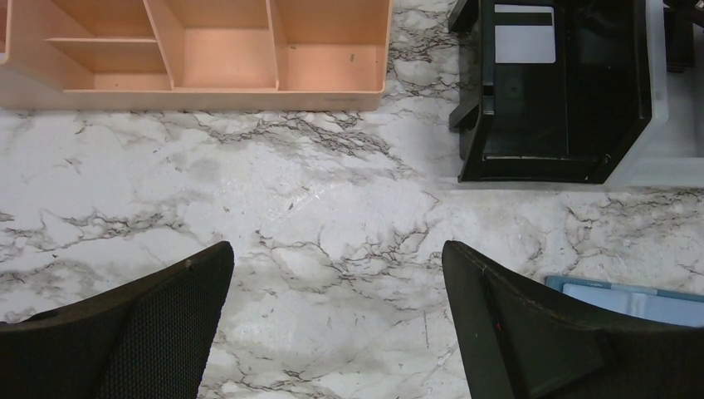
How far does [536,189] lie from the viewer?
32.1cm

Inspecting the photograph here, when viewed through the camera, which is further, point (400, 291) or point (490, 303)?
point (400, 291)

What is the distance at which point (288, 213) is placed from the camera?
310 millimetres

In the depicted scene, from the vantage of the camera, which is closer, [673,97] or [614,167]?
[614,167]

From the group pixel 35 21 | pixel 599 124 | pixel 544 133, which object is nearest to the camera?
pixel 35 21

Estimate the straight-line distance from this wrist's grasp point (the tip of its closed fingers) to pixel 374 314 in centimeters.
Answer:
17.7

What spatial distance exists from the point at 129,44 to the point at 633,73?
0.36 m

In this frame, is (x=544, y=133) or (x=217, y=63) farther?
(x=544, y=133)

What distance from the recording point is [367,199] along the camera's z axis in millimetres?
314

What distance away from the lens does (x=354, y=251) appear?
31.0cm

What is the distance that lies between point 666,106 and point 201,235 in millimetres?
365

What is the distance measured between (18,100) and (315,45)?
0.24 meters

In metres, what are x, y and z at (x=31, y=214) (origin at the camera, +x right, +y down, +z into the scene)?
(-0.275, 0.009, 0.301)

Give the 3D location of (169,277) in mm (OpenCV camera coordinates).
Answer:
(-52, 20, 100)

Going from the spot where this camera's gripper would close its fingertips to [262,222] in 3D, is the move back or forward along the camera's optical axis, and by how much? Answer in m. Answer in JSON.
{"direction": "forward", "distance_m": 0.160}

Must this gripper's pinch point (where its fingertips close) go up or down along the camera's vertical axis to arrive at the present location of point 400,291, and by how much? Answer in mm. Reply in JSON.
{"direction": "down", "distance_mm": 56}

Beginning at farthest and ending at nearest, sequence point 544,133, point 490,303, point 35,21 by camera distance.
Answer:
point 544,133
point 35,21
point 490,303

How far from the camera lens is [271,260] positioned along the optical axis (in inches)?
12.09

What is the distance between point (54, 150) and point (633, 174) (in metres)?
0.48

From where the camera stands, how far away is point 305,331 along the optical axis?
304 mm

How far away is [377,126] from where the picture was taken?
1.045 ft

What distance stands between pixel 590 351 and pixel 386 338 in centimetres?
26.4

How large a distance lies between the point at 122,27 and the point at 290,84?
0.14m

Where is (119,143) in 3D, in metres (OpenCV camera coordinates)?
(-0.204, -0.052, 0.308)

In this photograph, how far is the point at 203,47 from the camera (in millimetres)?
291

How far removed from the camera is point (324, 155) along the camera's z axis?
1.033 feet

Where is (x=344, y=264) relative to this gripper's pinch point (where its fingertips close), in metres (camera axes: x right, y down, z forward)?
(-0.003, 0.033, 0.160)
